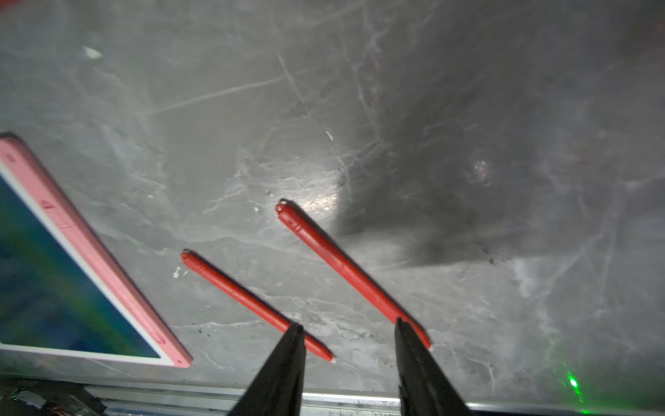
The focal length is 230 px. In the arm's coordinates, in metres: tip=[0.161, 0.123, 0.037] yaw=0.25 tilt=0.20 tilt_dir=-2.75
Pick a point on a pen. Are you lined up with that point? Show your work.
Pen: pixel (251, 303)
Where the gripper would land: (349, 281)
Gap right in the picture ≈ -0.060 m
Gap up in the picture ≈ -0.029 m
Picture right, in the arm's axes = (cos(yaw), sin(yaw)) = (cos(0.25), sin(0.25)) = (0.969, 0.247)
Picture up, in the arm's axes = (-sin(yaw), cos(yaw)) = (-0.247, 0.969)
Move = gap right · picture right + gap up · picture up = -0.060 · (0.969, 0.247) + (-0.029) · (-0.247, 0.969) = (-0.051, -0.043) m
Goal = tip + move = (0.161, 0.123) + (-0.051, -0.043) = (0.110, 0.080) m
Length of the move = √((-0.051)² + (-0.043)²) = 0.067 m
Lined up (within 0.02 m)? 0.067 ≥ 0.02, so no
